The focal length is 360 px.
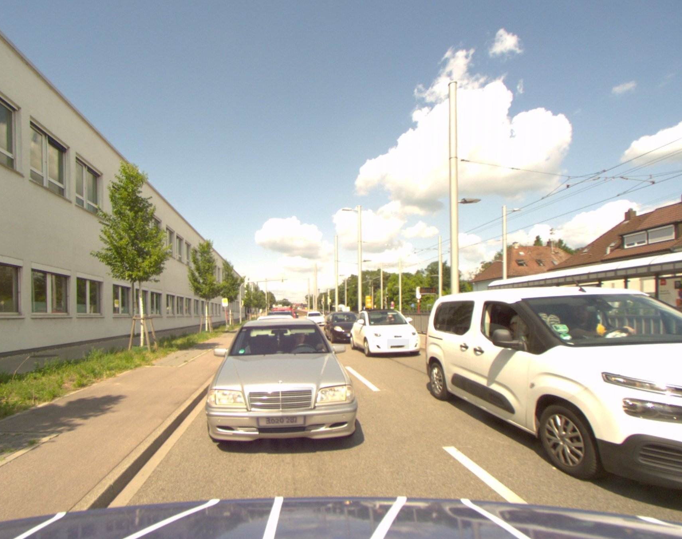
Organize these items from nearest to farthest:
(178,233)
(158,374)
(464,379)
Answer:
1. (464,379)
2. (158,374)
3. (178,233)

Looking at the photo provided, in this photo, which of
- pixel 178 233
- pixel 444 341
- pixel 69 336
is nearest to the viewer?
pixel 444 341

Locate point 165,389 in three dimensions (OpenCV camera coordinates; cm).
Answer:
(-362, 243, 672)

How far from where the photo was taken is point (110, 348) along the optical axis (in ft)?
44.4

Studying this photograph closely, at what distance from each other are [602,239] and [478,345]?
47256mm

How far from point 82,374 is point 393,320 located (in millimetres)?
10190

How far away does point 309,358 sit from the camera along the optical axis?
578 cm

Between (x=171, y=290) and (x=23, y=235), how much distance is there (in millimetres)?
16292

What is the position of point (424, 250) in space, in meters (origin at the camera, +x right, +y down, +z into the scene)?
(5.61, -1.18, 27.87)

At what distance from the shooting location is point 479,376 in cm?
473

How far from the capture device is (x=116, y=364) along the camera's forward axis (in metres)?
9.07

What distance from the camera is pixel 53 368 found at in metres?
7.71

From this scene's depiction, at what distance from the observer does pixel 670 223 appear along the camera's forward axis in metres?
35.9

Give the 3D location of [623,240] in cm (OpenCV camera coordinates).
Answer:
(2582, -230, 3993)

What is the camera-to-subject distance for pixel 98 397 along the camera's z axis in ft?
19.0

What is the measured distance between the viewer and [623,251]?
1551 inches

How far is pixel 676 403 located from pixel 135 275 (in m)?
11.8

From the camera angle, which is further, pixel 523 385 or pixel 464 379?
pixel 464 379

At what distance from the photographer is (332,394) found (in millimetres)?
3867

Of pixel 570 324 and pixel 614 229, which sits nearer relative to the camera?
pixel 570 324

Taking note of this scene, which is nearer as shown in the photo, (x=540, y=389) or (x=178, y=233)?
(x=540, y=389)

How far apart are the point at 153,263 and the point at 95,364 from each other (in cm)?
372

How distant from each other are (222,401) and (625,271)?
1950 cm
